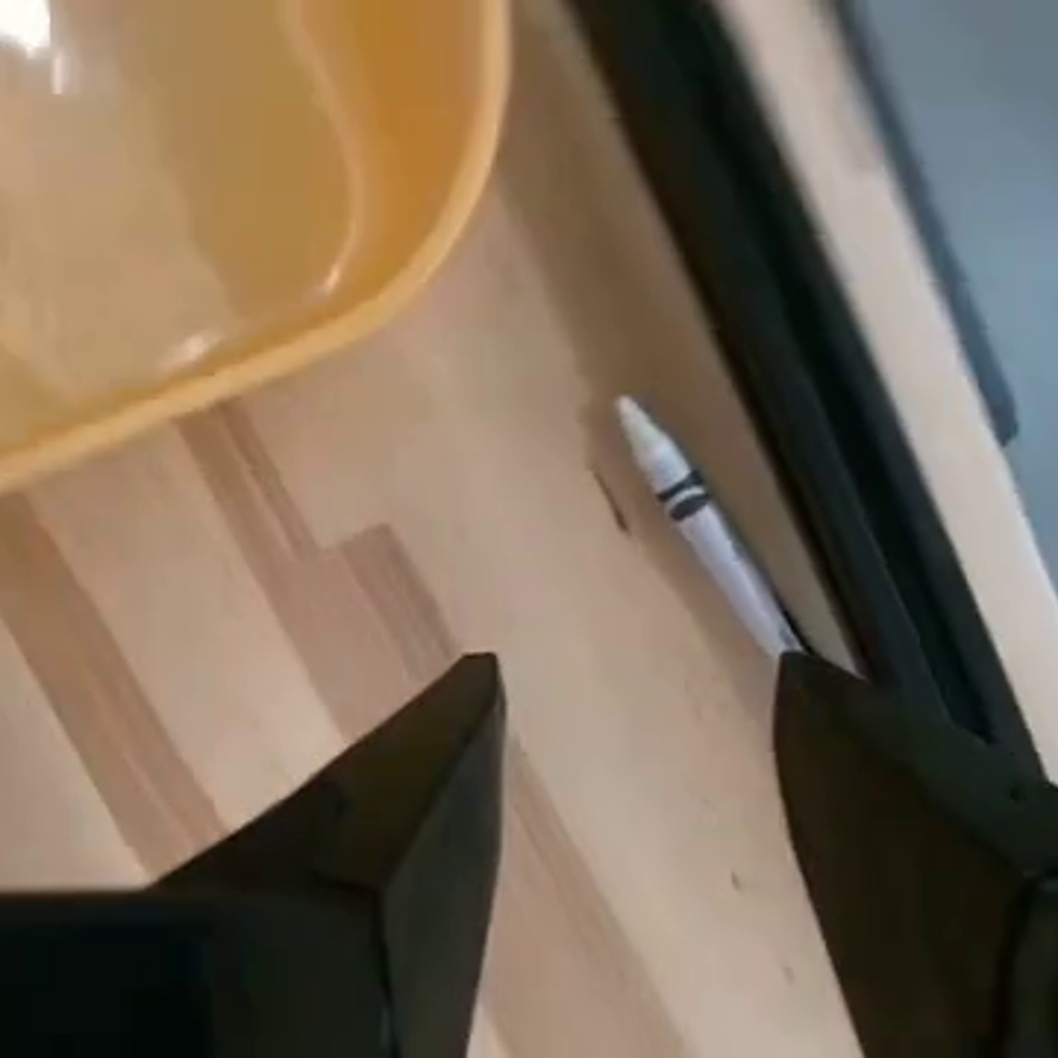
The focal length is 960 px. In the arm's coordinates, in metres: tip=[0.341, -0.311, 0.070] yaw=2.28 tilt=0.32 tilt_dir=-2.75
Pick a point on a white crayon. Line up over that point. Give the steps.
White crayon: pixel (697, 542)
Spot straight below the gripper: (579, 602)
Error right in the picture ≈ 0.023 m
Error up in the picture ≈ 0.012 m
Picture right, in the arm's axes = (cos(yaw), sin(yaw)) = (cos(2.28), sin(2.28)) = (-0.651, 0.759)
Picture up, in the arm's axes = (-sin(yaw), cos(yaw)) = (-0.759, -0.651)
Move = error right × picture right + error up × picture up = 0.023 × (-0.651, 0.759) + 0.012 × (-0.759, -0.651) = (-0.024, 0.010) m
Target = tip + move = (0.341, -0.311) + (-0.024, 0.010) = (0.317, -0.301) m
Length of the move = √((-0.024)² + 0.010²) = 0.026 m
Lined up before the move (within 0.02 m)? 0.026 ≥ 0.02, so no
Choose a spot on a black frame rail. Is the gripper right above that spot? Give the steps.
Black frame rail: pixel (762, 351)
Spot straight below the gripper: (579, 602)
Error right in the picture ≈ 0.032 m
Error up in the picture ≈ 0.046 m
Picture right, in the arm's axes = (cos(yaw), sin(yaw)) = (cos(2.28), sin(2.28)) = (-0.651, 0.759)
Picture up, in the arm's axes = (-sin(yaw), cos(yaw)) = (-0.759, -0.651)
Move = error right × picture right + error up × picture up = 0.032 × (-0.651, 0.759) + 0.046 × (-0.759, -0.651) = (-0.056, -0.006) m
Target = tip + move = (0.341, -0.311) + (-0.056, -0.006) = (0.285, -0.317) m
Length of the move = √((-0.056)² + (-0.006)²) = 0.056 m
Lined up (within 0.02 m)? 0.056 ≥ 0.02, so no
